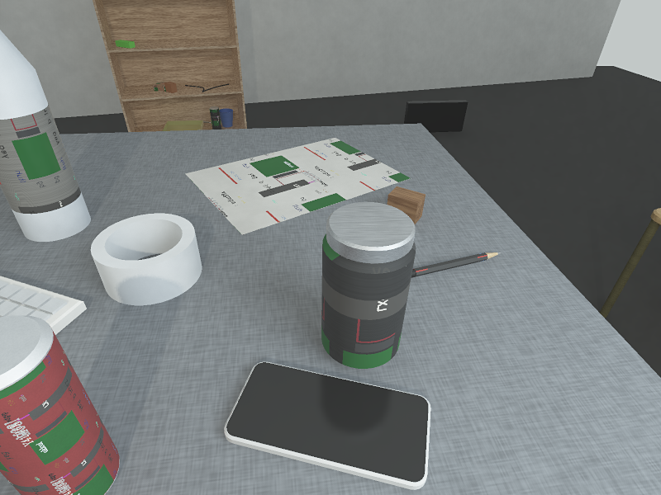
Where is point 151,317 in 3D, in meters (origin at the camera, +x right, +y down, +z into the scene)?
(-0.176, 0.069, 0.406)

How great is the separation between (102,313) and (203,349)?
4.68 inches

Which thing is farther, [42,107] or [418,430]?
[42,107]

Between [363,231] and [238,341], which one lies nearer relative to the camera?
[363,231]

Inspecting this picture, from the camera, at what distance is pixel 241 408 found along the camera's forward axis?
0.319 meters

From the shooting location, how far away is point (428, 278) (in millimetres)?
464

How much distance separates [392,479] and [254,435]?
10.2 cm

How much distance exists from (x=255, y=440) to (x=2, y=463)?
14.6 cm

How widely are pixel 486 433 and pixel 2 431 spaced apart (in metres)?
0.306

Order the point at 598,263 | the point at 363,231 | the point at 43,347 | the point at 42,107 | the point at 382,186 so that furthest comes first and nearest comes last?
the point at 598,263 > the point at 382,186 > the point at 42,107 > the point at 363,231 > the point at 43,347

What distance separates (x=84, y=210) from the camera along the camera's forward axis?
1.735 feet

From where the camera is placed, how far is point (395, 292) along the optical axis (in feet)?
1.018

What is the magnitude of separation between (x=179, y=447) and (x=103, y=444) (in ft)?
0.182

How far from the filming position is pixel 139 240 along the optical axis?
18.52 inches

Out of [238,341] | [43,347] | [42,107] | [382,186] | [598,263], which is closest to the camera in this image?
[43,347]

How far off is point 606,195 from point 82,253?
2.702m

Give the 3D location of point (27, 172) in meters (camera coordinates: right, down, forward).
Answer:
(-0.333, -0.083, 0.454)

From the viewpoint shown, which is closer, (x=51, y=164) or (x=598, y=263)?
(x=51, y=164)

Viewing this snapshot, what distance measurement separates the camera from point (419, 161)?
72.3 centimetres

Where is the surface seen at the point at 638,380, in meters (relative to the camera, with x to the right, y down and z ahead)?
(0.267, 0.116, 0.357)

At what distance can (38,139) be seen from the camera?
0.448 metres

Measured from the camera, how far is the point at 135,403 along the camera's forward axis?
33.0 cm

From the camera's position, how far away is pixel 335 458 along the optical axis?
11.38 inches
